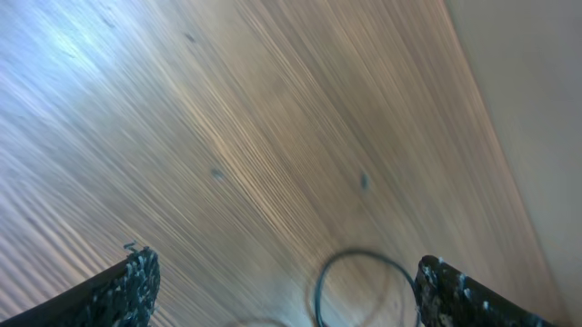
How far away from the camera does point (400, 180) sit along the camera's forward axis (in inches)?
15.11

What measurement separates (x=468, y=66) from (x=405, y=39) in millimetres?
136

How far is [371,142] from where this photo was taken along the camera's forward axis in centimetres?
35.9

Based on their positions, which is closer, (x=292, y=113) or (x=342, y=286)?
(x=292, y=113)

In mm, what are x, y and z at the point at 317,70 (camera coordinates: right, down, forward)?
(29, -102, 321)

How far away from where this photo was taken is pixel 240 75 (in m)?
0.281

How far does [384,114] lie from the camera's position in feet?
1.205

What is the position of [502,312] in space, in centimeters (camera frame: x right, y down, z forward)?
(4.4, 3.1, 6.1)

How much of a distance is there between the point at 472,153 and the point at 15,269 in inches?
21.46

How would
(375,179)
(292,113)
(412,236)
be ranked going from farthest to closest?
(412,236)
(375,179)
(292,113)

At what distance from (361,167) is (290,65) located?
0.144 m

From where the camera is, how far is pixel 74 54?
22.1 centimetres

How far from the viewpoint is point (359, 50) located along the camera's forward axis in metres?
0.346

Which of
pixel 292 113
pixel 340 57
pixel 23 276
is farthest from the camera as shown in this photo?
pixel 340 57

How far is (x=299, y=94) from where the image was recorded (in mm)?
311

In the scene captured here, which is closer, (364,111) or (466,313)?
(466,313)

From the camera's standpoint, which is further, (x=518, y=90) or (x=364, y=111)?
(x=518, y=90)

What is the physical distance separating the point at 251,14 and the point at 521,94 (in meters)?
0.394

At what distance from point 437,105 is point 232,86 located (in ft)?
0.965

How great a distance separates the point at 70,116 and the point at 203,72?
0.109m

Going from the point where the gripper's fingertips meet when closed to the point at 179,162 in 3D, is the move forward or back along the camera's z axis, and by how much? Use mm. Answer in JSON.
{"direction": "forward", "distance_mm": 163}

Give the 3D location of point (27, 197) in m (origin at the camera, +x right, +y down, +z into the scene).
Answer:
(-0.191, 0.024, 0.211)

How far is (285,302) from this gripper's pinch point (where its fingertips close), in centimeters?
24.5

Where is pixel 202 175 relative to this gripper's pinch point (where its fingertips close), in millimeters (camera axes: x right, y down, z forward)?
(-80, -23, 173)

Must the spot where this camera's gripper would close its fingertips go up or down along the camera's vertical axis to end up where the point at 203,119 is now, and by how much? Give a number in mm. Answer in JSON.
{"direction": "up", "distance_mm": 74}

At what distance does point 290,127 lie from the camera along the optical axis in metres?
0.308

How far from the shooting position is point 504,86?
0.427 metres
